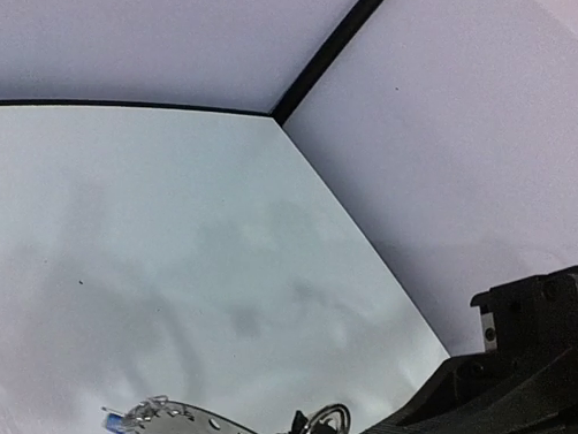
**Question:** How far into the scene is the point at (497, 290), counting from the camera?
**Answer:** About 0.152 metres.

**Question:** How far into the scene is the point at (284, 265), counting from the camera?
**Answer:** About 0.551 metres.

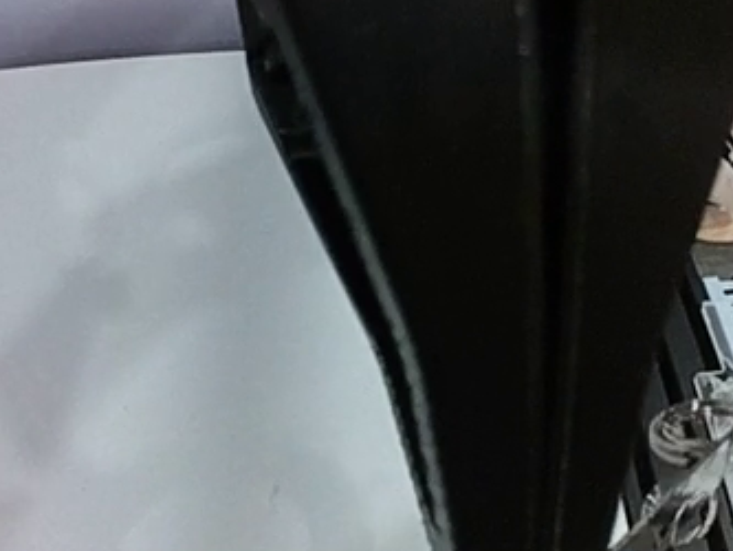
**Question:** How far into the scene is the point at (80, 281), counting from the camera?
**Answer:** About 0.460 metres.

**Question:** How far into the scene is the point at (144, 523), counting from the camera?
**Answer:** About 0.355 metres.

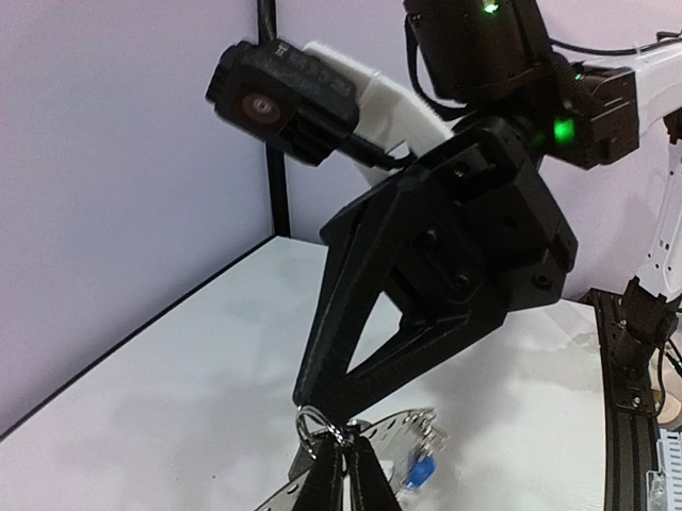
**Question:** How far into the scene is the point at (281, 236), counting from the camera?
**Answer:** About 0.901 metres.

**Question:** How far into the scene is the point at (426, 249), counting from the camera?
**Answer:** About 0.127 metres.

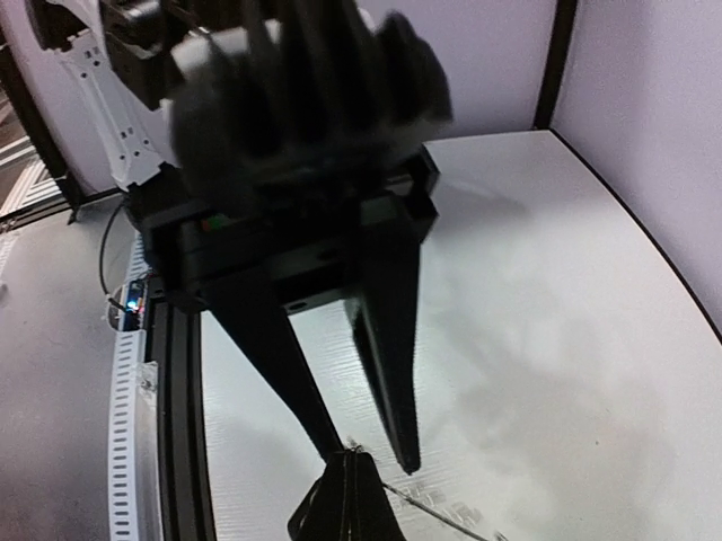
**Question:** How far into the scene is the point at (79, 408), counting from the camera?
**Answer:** About 0.389 metres.

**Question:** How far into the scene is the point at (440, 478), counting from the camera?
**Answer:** About 0.334 metres.

